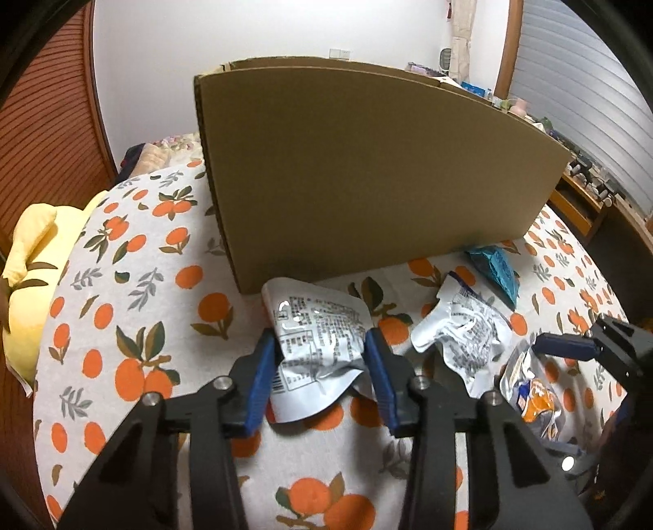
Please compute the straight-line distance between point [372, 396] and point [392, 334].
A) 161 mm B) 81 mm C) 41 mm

C)

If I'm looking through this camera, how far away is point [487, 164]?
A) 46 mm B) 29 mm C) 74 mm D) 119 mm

D)

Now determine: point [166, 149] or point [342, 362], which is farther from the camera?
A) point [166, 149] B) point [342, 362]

A)

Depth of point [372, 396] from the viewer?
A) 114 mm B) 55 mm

A)

